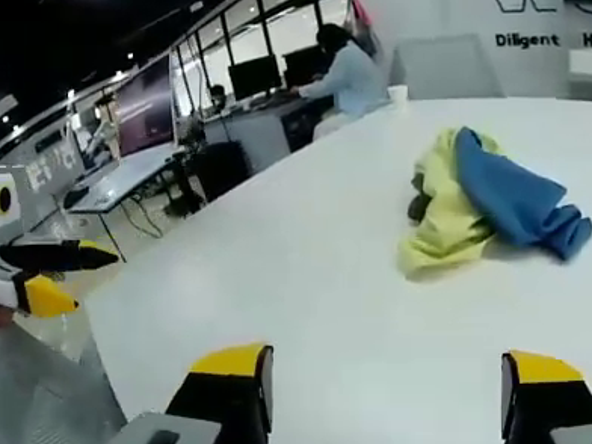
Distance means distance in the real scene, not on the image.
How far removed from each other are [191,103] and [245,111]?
4247mm

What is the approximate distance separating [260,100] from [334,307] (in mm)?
2606

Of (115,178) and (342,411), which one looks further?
(115,178)

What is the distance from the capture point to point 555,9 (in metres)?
1.38

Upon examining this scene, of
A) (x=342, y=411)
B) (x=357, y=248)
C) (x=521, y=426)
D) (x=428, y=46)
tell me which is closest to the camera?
(x=521, y=426)

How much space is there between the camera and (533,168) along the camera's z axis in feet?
1.31

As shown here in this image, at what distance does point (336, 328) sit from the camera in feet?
0.95

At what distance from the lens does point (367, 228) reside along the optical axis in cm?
41.9

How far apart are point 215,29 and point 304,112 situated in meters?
3.91

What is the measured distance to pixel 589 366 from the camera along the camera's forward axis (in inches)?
5.58

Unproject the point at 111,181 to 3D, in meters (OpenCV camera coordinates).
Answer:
(-0.492, -0.093, 0.729)

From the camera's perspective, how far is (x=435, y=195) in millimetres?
313

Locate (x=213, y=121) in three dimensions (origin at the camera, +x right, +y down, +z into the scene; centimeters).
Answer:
(-78.5, -88.4, 275.8)

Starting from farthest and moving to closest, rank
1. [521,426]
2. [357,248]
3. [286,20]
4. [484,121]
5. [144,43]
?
[144,43], [286,20], [484,121], [357,248], [521,426]

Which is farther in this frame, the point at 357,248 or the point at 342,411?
the point at 357,248

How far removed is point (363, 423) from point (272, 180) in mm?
583

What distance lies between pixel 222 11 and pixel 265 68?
9.094 feet

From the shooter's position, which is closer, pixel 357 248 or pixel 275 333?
pixel 275 333

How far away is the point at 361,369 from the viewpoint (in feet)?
0.79

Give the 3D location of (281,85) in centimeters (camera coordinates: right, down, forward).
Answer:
(-19.8, -136.1, 303.2)

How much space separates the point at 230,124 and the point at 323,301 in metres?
2.53

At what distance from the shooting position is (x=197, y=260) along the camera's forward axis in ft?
1.64

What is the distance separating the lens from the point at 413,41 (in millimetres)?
1109
